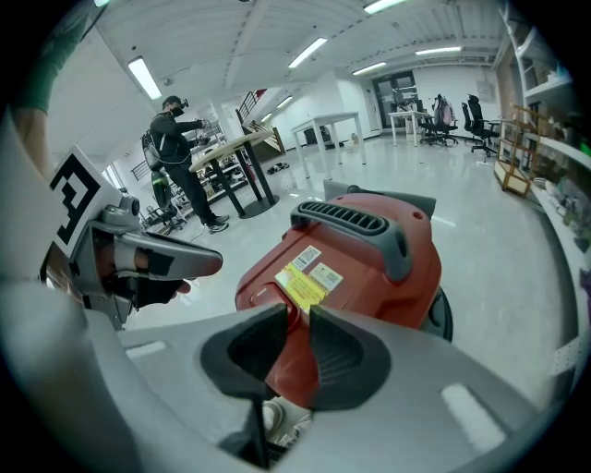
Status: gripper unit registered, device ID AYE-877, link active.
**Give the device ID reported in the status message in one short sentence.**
The device ID is AYE-877.

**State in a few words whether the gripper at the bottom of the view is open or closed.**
Partly open

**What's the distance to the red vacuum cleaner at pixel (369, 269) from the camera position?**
12 cm.

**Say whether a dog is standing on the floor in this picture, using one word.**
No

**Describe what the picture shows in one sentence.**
A gripper faces a red machine with a grey slotted handle on a shiny floor, in a bright room with tables, office chairs, shelves and a person in dark clothes standing by a table.

